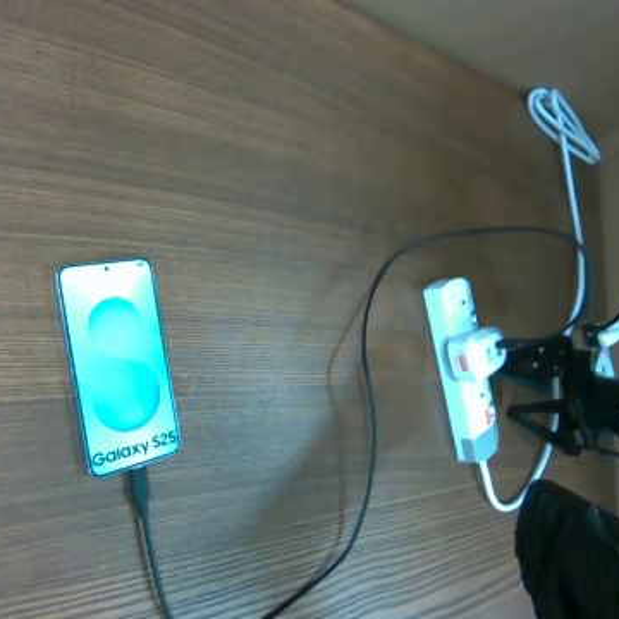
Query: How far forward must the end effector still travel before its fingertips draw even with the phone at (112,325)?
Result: 27.0 cm
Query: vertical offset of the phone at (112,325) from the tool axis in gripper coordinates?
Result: down: 10.6 cm
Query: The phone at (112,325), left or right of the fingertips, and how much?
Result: left: 10.0 cm
